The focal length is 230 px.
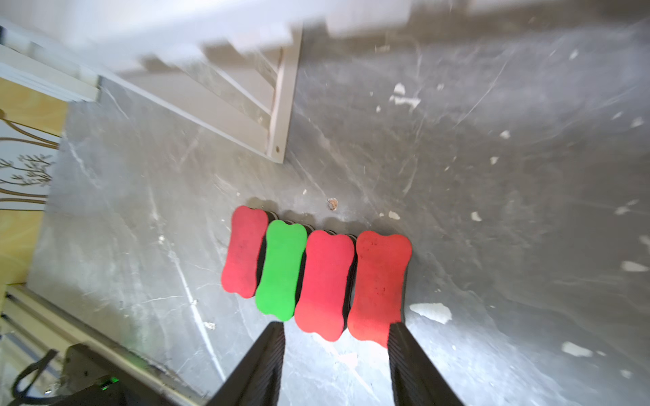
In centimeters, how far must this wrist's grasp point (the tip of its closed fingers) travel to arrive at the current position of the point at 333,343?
9.3

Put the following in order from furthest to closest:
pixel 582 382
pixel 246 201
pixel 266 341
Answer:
pixel 246 201, pixel 582 382, pixel 266 341

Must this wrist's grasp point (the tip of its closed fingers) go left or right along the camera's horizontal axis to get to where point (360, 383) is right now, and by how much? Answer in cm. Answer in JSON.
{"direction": "right", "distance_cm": 2.0}

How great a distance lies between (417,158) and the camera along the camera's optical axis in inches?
6.61

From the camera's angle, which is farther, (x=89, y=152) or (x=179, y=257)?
(x=89, y=152)

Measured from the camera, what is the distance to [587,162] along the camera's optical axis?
0.445 feet

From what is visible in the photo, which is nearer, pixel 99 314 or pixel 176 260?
pixel 176 260

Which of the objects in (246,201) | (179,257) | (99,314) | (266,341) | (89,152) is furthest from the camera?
(89,152)

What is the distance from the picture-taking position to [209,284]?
22.0cm

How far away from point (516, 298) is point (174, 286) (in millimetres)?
293

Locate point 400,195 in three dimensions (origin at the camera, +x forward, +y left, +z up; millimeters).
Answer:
(169, -51, 6)

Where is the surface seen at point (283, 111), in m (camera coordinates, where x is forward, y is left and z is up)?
(0.199, 0.042, 0.075)

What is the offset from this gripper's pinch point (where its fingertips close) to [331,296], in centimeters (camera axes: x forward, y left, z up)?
(6.3, 0.1, -0.9)

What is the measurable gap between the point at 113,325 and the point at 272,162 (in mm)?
262

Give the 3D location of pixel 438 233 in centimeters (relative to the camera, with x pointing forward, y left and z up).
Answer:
(15.8, -7.4, -1.9)

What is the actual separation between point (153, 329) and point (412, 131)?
0.31 metres

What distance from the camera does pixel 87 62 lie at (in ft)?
0.26

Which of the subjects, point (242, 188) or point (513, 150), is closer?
point (513, 150)

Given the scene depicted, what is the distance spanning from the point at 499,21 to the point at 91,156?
47.1cm

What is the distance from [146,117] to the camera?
27.6cm

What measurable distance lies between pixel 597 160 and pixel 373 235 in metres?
0.14

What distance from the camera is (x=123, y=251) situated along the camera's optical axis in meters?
0.27

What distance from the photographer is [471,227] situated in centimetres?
15.2

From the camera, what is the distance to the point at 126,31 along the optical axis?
0.214 feet

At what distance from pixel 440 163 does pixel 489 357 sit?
0.12m

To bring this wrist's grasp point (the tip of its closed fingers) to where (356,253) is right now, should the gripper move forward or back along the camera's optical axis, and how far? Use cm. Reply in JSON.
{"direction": "forward", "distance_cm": 6.6}

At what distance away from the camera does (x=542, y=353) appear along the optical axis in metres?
0.13
